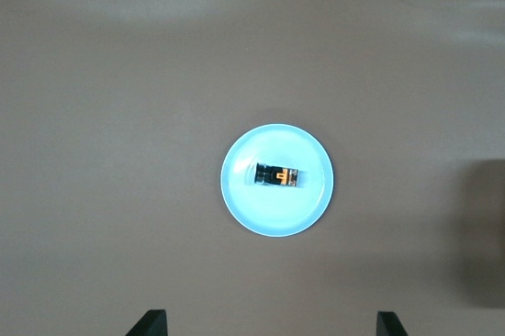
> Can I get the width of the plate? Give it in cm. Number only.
18.8
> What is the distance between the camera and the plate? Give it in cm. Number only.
60.3
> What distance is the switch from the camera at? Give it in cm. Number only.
57.0
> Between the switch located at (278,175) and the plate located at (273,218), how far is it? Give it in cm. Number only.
7.7
